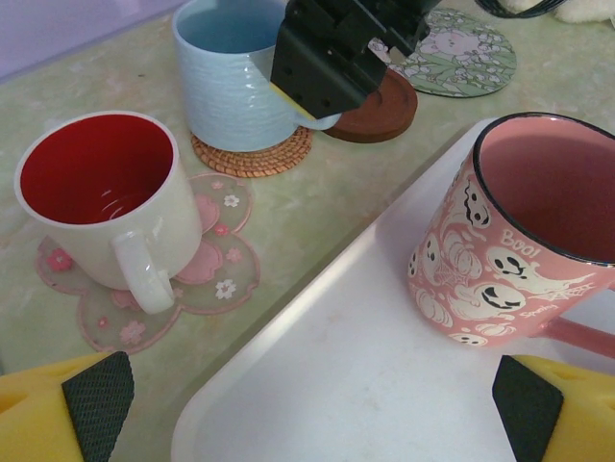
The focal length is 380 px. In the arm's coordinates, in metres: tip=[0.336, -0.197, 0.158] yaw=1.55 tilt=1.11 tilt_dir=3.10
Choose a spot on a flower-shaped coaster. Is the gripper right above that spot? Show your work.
Flower-shaped coaster: at (202, 269)
Spot straight below the gripper: (303, 424)
Error right in the picture ≈ -0.072 m
Error up in the picture ≈ 0.095 m
Picture right, in the arm's axes = (cos(yaw), sin(yaw)) = (cos(1.55), sin(1.55)) = (0.021, 1.000)
Picture up, in the arm's axes = (-sin(yaw), cos(yaw)) = (-1.000, 0.021)
Move = error right × picture right + error up × picture up = -0.072 × (0.021, 1.000) + 0.095 × (-1.000, 0.021) = (-0.097, -0.070) m
Goal = tip + move = (0.336, -0.197) + (-0.097, -0.070) = (0.239, -0.267) m
Length of the move = √((-0.097)² + (-0.070)²) = 0.120 m
Lined up (within 0.02 m)? 0.120 ≥ 0.02, so no
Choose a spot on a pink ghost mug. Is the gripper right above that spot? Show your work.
Pink ghost mug: at (525, 231)
Spot straight below the gripper: (303, 424)
Error right in the picture ≈ 0.085 m
Error up in the picture ≈ 0.056 m
Picture right, in the arm's axes = (cos(yaw), sin(yaw)) = (cos(1.55), sin(1.55)) = (0.021, 1.000)
Picture up, in the arm's axes = (-sin(yaw), cos(yaw)) = (-1.000, 0.021)
Move = error right × picture right + error up × picture up = 0.085 × (0.021, 1.000) + 0.056 × (-1.000, 0.021) = (-0.054, 0.086) m
Goal = tip + move = (0.336, -0.197) + (-0.054, 0.086) = (0.282, -0.111) m
Length of the move = √((-0.054)² + 0.086²) = 0.102 m
Lined up (within 0.02 m)? 0.102 ≥ 0.02, so no
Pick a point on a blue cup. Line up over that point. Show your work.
Blue cup: at (231, 83)
Spot straight below the gripper: (303, 424)
Error right in the picture ≈ -0.056 m
Error up in the picture ≈ 0.201 m
Picture right, in the arm's axes = (cos(yaw), sin(yaw)) = (cos(1.55), sin(1.55)) = (0.021, 1.000)
Picture up, in the arm's axes = (-sin(yaw), cos(yaw)) = (-1.000, 0.021)
Move = error right × picture right + error up × picture up = -0.056 × (0.021, 1.000) + 0.201 × (-1.000, 0.021) = (-0.202, -0.052) m
Goal = tip + move = (0.336, -0.197) + (-0.202, -0.052) = (0.134, -0.249) m
Length of the move = √((-0.202)² + (-0.052)²) = 0.209 m
Already lined up (within 0.02 m)? 0.209 ≥ 0.02, so no
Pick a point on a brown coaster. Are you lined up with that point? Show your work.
Brown coaster: at (380, 111)
Spot straight below the gripper: (303, 424)
Error right in the picture ≈ 0.066 m
Error up in the picture ≈ 0.262 m
Picture right, in the arm's axes = (cos(yaw), sin(yaw)) = (cos(1.55), sin(1.55)) = (0.021, 1.000)
Picture up, in the arm's axes = (-sin(yaw), cos(yaw)) = (-1.000, 0.021)
Move = error right × picture right + error up × picture up = 0.066 × (0.021, 1.000) + 0.262 × (-1.000, 0.021) = (-0.261, 0.072) m
Goal = tip + move = (0.336, -0.197) + (-0.261, 0.072) = (0.075, -0.125) m
Length of the move = √((-0.261)² + 0.072²) = 0.271 m
Lined up (within 0.02 m)? 0.271 ≥ 0.02, so no
